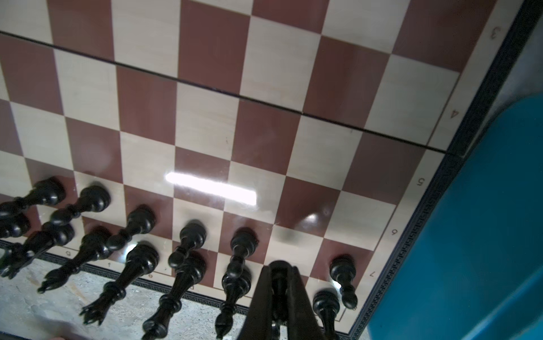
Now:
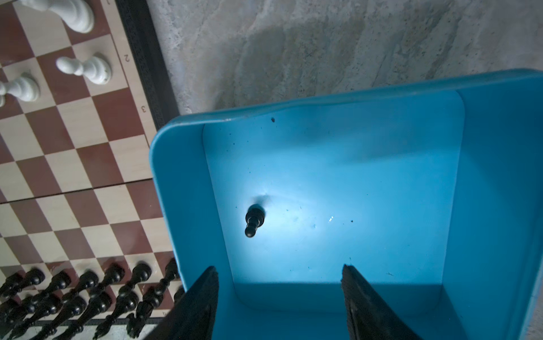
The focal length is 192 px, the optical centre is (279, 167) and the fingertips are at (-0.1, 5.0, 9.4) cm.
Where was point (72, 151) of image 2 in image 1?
[312, 35]
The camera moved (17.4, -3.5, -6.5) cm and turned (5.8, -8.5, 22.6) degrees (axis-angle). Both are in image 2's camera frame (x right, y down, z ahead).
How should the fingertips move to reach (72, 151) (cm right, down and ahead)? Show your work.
In image 1: (312, 35)
Lens distortion: small
With the camera's turn undone = (312, 35) rotated by (-5.8, 8.5, -22.6) degrees = (290, 52)
Disparity in x = 290 - 72 = 218 px
Pixels from centre = 290 - 279 = 11 px
Depth = (focal length × move right - pixels from centre × move ahead) / disparity = (192 × 17.4 - 11 × (-6.5)) / 218 = (3340.8 - (-71.5)) / 218 = 3412.3 / 218 = 15.7 cm
Right of the camera = (x - centre x) × depth / focal length = (72 - 279) × 15.7 / 192 = -16.9 cm
Down from the camera = (y - centre y) × depth / focal length = (151 - 167) × 15.7 / 192 = -1.3 cm
From the fingertips = (right, down, depth) - fingertips = (-16.9, -1.3, 15.7) - (-0.1, 5.0, 9.4) = (-16.8, -6.3, 6.3) cm
Between the fingers? no
